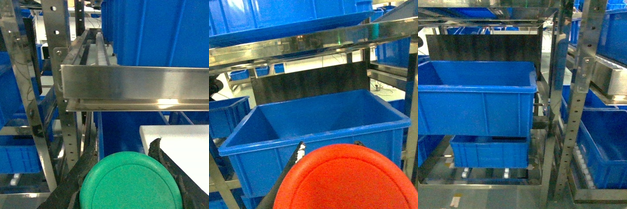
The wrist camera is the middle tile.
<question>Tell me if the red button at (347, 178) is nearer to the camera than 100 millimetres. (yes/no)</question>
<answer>Yes</answer>
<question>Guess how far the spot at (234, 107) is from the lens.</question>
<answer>979 millimetres</answer>
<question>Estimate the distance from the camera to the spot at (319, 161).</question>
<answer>88 millimetres</answer>
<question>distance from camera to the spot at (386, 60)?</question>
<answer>1053 millimetres</answer>
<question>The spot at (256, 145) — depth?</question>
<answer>404 millimetres</answer>
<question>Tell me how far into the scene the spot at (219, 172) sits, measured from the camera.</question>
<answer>552 millimetres</answer>
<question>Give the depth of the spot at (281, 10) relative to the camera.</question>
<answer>382 millimetres</answer>
